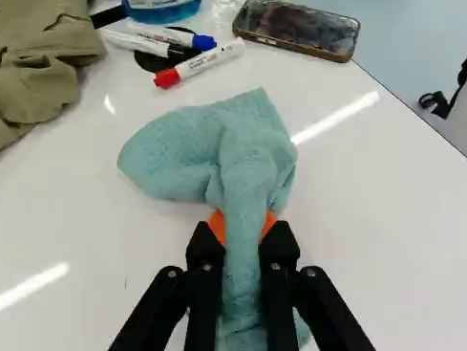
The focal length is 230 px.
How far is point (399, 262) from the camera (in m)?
0.193
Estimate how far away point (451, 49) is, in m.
1.432
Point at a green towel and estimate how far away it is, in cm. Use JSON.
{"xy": [225, 155], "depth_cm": 15.0}
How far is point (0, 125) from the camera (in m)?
0.225
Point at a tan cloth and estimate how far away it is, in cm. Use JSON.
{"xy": [13, 48], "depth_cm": 23.9}
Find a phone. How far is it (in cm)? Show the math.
Location: (281, 24)
Opposite edges: (239, 14), (356, 42)
Apparent size = sqrt((356 - 239)^2 + (42 - 14)^2) = 120 px
True size: about 16.0 cm
Distance from the camera = focal length * true size / apparent size = 230 * 16.0 / 120 = 30.7 cm
